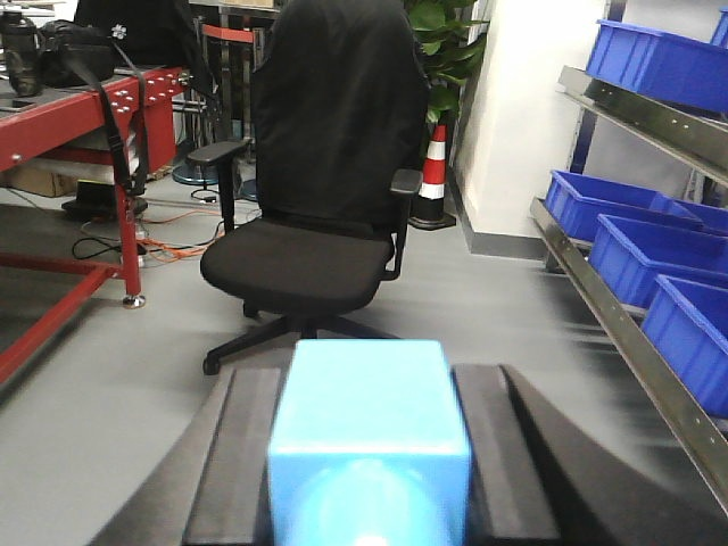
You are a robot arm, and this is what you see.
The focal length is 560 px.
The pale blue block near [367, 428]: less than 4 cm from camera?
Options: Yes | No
No

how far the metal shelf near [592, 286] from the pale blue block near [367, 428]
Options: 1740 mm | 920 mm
1740 mm

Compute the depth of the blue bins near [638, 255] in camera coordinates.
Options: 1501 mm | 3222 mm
1501 mm

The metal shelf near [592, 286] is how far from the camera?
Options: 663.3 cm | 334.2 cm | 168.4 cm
168.4 cm

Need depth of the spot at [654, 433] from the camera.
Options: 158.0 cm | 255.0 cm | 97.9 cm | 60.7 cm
158.0 cm

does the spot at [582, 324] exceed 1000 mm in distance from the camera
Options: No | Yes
Yes

